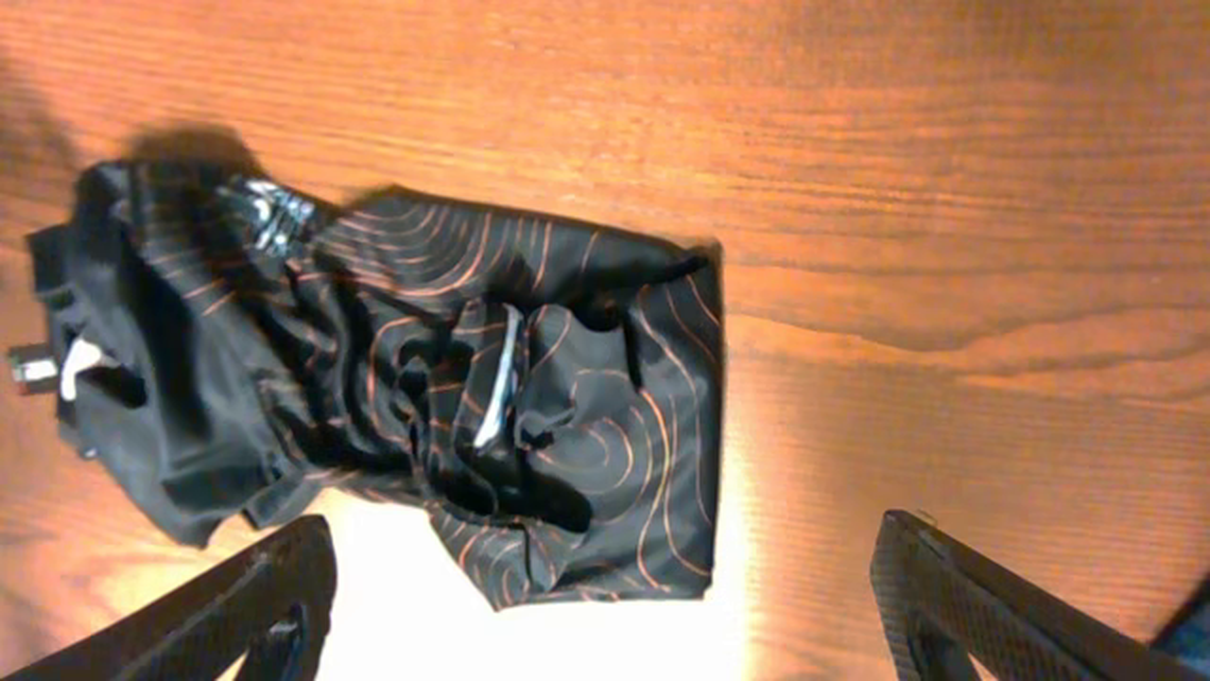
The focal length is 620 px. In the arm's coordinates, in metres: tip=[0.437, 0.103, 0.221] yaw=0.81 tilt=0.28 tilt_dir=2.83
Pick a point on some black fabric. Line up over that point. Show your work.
Black fabric: at (305, 337)
Spot straight below the gripper: (654, 334)
Gap right in the picture: about -0.181 m
Gap up in the picture: about -0.005 m
Picture right, in the arm's axes = (cos(yaw), sin(yaw)) = (cos(0.81), sin(0.81)) = (0.689, 0.724)
Picture up, in the arm's axes = (-sin(yaw), cos(yaw)) = (-0.724, 0.689)
Move = gap right * picture right + gap up * picture up = -0.181 * (0.689, 0.724) + (-0.005) * (-0.724, 0.689) = (-0.121, -0.134) m
Goal = tip + move = (0.437, 0.103) + (-0.121, -0.134) = (0.316, -0.031) m
Distance to move = sqrt((-0.121)^2 + (-0.134)^2) = 0.181 m
Lined up before the move (within 0.02 m)? 0.181 >= 0.02, so no
